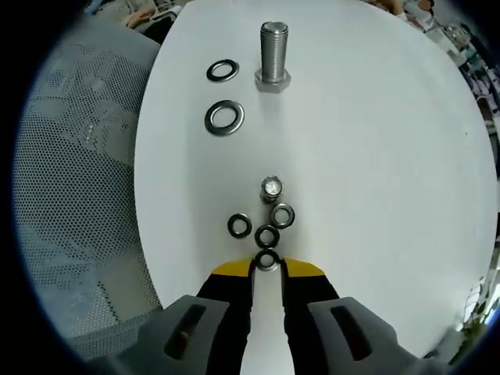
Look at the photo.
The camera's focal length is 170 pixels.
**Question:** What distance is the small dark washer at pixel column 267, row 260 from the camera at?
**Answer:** around 0.126 metres

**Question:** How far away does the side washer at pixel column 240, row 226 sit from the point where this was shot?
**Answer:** around 0.129 metres

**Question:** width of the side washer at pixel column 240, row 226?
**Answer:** around 0.020 metres

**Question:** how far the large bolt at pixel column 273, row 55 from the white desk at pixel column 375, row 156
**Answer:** around 0.128 metres

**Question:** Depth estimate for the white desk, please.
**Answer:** around 0.131 metres

